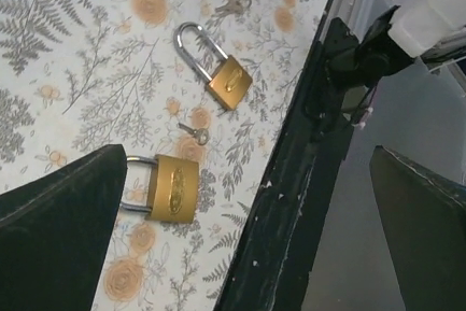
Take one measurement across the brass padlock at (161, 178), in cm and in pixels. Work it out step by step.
Physical size ≈ 6.5 cm
Edge pixels: (156, 220), (165, 156)
Apparent size = √((165 - 156)² + (220 - 156)²) = 65 px
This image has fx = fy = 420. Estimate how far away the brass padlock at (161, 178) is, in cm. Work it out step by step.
Distance from the camera = focal length · physical size / apparent size = 420 · 6.5 / 65 = 42.0 cm
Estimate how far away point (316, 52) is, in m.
0.655
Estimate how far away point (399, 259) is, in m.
0.121
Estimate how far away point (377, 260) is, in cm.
66.9
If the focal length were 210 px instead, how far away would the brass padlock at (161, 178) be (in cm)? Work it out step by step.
Distance from the camera = focal length · physical size / apparent size = 210 · 6.5 / 65 = 21.0 cm
